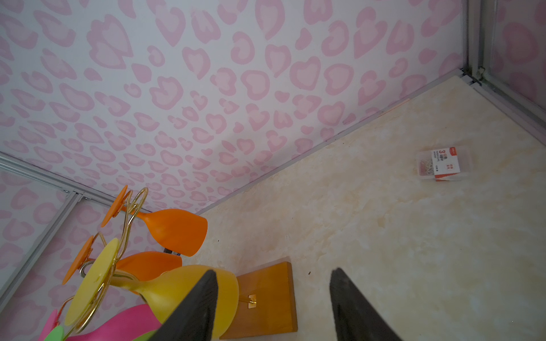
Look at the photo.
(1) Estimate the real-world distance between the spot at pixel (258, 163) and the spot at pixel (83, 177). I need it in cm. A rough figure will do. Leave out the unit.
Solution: 67
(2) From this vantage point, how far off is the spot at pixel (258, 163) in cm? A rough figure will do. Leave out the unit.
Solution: 66
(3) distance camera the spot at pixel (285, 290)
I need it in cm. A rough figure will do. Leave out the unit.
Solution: 40
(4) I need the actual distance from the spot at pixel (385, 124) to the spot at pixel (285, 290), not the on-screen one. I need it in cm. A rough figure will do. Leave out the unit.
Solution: 43
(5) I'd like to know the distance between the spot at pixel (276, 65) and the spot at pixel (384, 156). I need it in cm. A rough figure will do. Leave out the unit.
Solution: 31
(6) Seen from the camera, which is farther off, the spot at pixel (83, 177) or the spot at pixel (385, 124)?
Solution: spot at pixel (83, 177)
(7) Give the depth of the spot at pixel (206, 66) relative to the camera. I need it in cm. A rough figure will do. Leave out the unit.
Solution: 44
